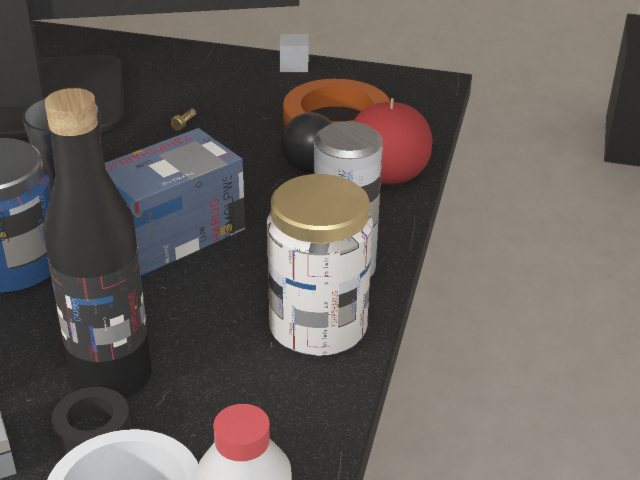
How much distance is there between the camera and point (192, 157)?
0.861 m

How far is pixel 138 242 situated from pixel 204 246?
0.071 metres

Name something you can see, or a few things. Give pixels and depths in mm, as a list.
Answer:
- block (293, 52): 1143 mm
- bottle (93, 255): 654 mm

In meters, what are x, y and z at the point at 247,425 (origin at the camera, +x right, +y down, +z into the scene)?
(-0.039, 0.100, 0.543)

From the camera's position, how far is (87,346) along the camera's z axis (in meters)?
0.700

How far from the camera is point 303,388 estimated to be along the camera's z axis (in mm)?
745

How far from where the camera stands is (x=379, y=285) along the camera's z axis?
2.769ft

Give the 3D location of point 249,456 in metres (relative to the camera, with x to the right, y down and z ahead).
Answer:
(-0.038, 0.116, 0.538)

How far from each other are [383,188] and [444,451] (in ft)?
3.109

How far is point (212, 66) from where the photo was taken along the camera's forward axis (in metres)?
1.167

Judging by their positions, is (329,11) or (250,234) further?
(329,11)

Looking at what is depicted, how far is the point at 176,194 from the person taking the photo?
0.832 metres

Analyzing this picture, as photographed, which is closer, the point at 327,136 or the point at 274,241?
the point at 274,241

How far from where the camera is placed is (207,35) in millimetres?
3175

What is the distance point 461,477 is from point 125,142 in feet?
3.243

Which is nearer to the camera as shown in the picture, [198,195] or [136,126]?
[198,195]

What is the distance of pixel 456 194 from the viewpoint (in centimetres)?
246.2

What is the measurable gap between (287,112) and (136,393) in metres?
0.394
